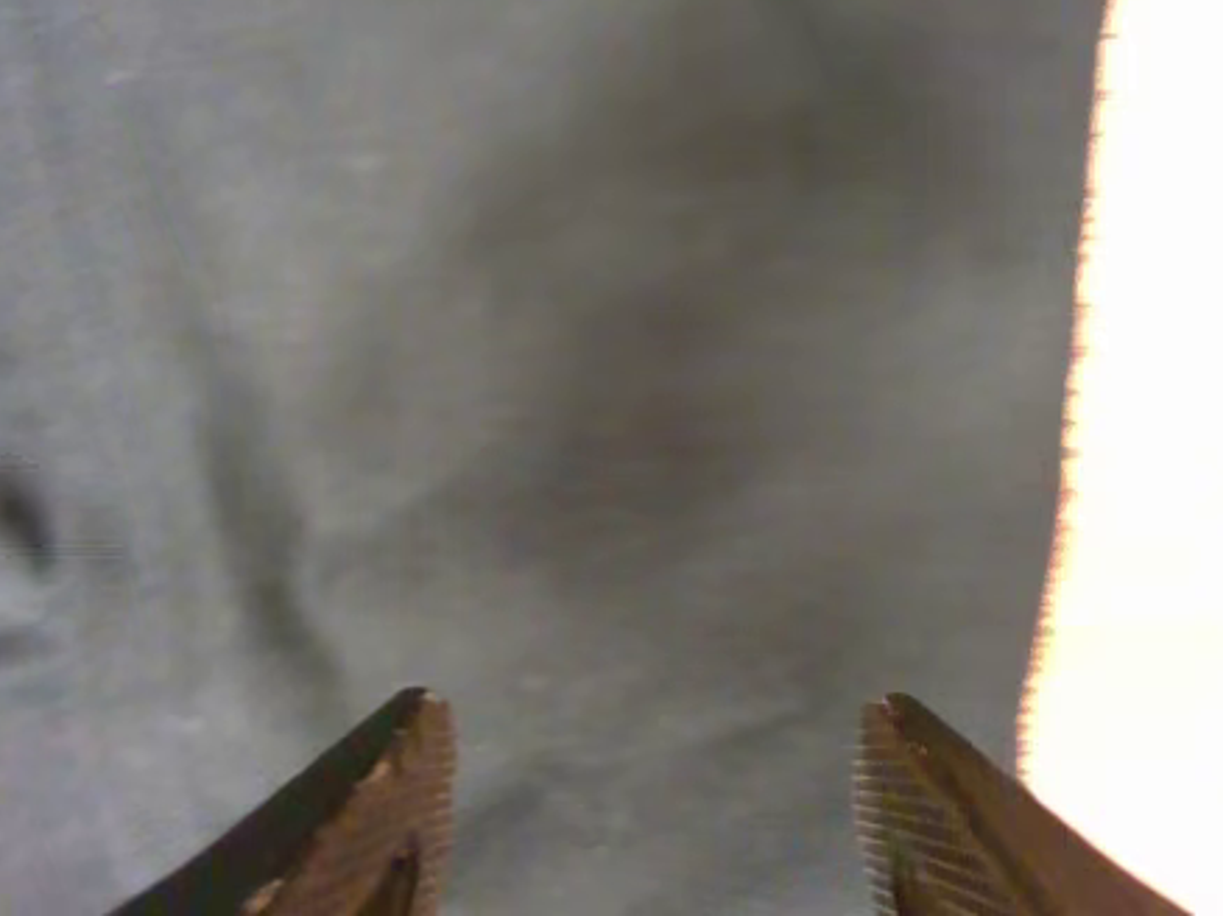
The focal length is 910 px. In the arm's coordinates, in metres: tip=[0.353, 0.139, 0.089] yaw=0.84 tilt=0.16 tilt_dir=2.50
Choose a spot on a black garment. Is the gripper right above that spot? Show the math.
Black garment: pixel (420, 319)
Where the gripper would land: (660, 456)
Gap right in the image ≈ -0.049 m
Gap up in the image ≈ 0.027 m
Image right, in the arm's axes = (cos(yaw), sin(yaw)) = (cos(0.84), sin(0.84)) = (0.667, 0.745)
Image up, in the arm's axes = (-sin(yaw), cos(yaw)) = (-0.745, 0.667)
Move = gap right * image right + gap up * image up = -0.049 * (0.667, 0.745) + 0.027 * (-0.745, 0.667) = (-0.053, -0.018) m
Target = tip + move = (0.353, 0.139) + (-0.053, -0.018) = (0.300, 0.121) m
Length of the move = sqrt((-0.053)^2 + (-0.018)^2) = 0.056 m
Lined up (within 0.02 m)? 0.056 >= 0.02, so no
